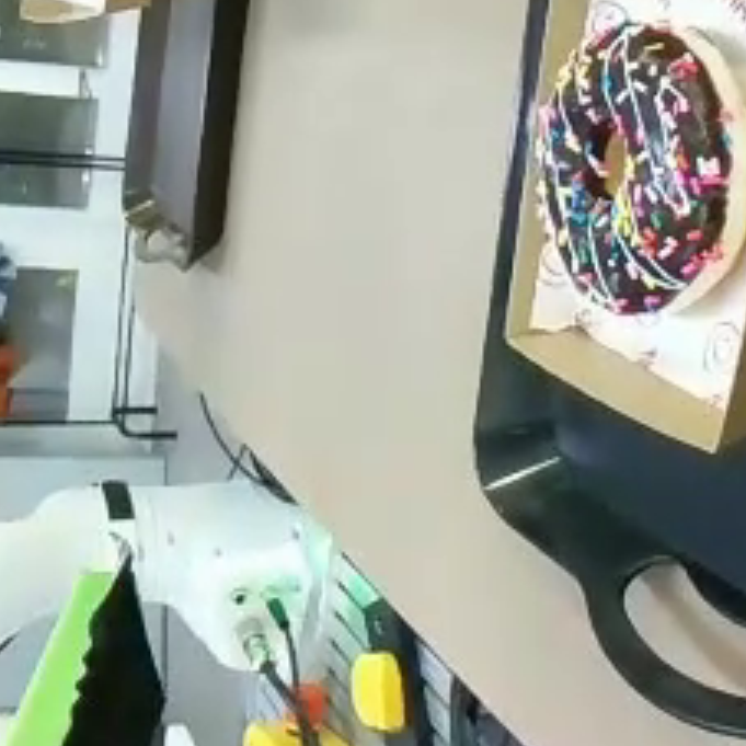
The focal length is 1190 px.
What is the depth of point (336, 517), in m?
0.674
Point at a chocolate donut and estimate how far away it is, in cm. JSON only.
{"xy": [649, 241], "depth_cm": 35.4}
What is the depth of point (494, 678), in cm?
50.1
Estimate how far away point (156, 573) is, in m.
1.039
